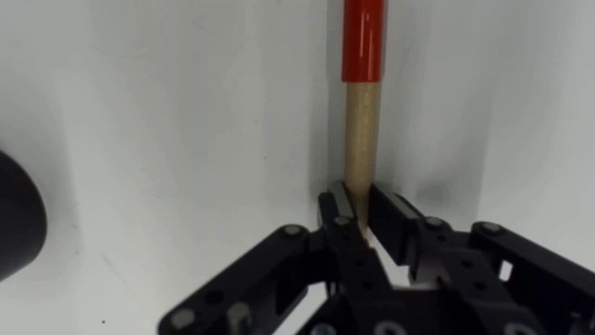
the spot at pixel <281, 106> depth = 6 inches
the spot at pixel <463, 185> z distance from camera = 6 inches
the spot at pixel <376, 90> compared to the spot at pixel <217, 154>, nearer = the spot at pixel <376, 90>
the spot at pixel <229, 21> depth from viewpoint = 6 inches
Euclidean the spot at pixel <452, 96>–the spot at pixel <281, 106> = 3 inches
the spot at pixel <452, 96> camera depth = 6 inches
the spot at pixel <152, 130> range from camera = 7 inches
